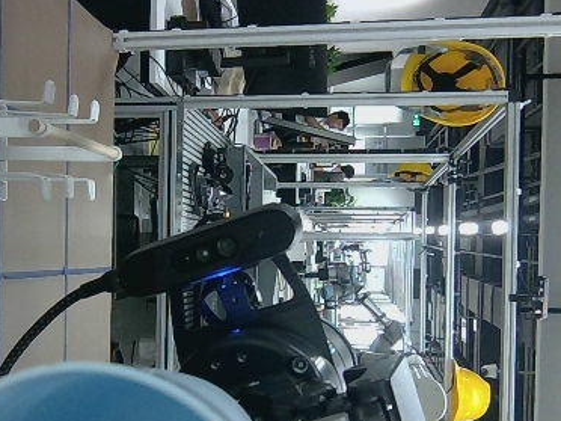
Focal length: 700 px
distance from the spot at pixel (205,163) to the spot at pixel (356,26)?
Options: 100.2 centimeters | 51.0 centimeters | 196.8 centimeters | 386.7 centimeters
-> 100.2 centimeters
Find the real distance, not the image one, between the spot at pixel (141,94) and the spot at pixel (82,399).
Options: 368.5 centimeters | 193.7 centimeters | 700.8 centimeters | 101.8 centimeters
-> 193.7 centimeters
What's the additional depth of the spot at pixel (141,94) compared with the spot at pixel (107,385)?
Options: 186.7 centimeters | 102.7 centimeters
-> 186.7 centimeters
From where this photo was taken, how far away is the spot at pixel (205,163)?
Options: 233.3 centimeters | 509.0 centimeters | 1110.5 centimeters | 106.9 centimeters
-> 233.3 centimeters
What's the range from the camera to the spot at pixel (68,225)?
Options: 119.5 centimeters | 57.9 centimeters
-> 119.5 centimeters
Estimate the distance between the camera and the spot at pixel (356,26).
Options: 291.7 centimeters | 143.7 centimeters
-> 143.7 centimeters
